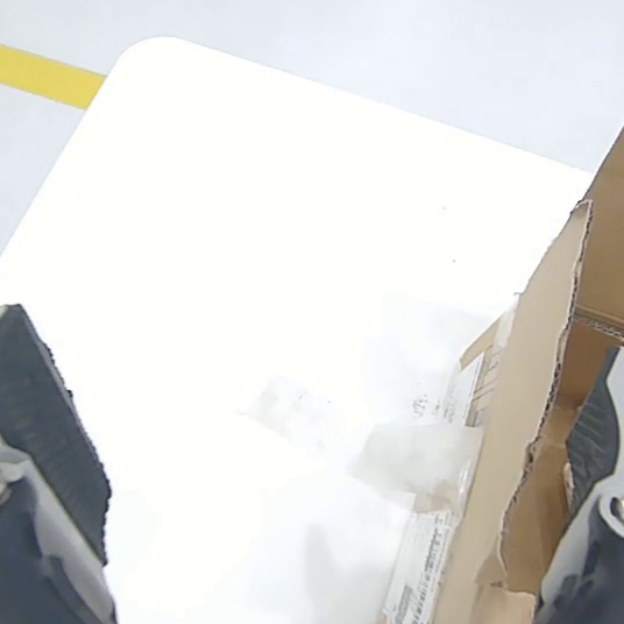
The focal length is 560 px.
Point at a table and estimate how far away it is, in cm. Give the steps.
Position in the image: (206, 289)
Endpoints: (4, 251), (391, 421)
Size in pixels = sqrt((391 - 4)^2 + (421 - 251)^2) = 423 px
Physical size: about 38.4 cm
Distance from the camera = focal length * physical size / size in pixels = 560 * 38.4 / 423 = 50.8 cm
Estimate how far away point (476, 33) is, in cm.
134.7
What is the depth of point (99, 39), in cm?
130.8
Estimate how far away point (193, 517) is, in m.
0.447
